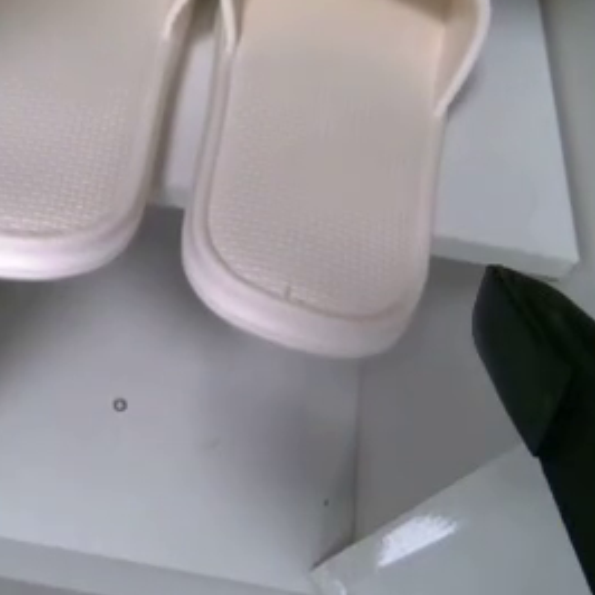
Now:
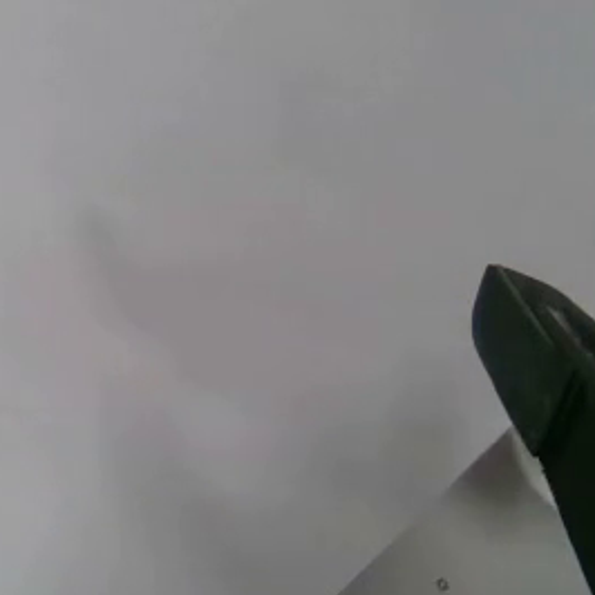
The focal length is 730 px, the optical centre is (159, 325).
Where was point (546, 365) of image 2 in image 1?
on the gripper
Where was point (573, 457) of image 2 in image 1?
on the gripper
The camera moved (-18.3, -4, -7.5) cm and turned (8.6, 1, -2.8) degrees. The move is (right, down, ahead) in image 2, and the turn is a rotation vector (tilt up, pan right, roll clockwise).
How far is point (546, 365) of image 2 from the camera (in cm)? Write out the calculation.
Match in image 1: it moves with the camera, so can't triangulate
Depth by eye ≈ 10.2 cm
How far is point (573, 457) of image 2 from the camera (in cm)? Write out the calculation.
Match in image 1: it moves with the camera, so can't triangulate
Depth by eye ≈ 9.6 cm
